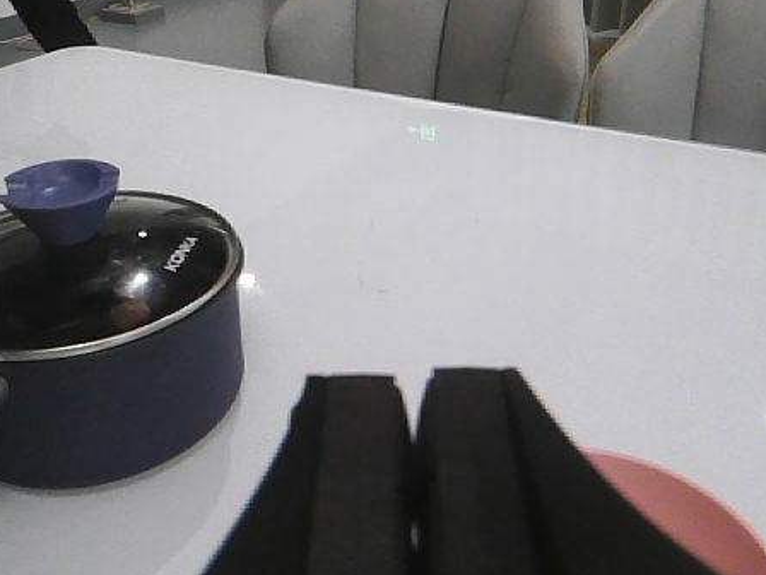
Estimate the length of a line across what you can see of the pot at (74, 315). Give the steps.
True span ≈ 16.6 cm
Opposite edges: (29, 485), (88, 162)
Span in pixels = √((88 − 29)² + (485 − 162)²) = 328 px
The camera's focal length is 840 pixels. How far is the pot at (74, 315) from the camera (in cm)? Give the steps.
Distance = focal length × true span / span in pixels = 840 × 16.6 / 328 = 42.5 cm
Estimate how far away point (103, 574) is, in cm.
37.9
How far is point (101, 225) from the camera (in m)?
0.47
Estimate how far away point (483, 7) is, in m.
1.22
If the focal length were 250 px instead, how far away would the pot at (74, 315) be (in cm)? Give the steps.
Distance = focal length × true span / span in pixels = 250 × 16.6 / 328 = 12.7 cm
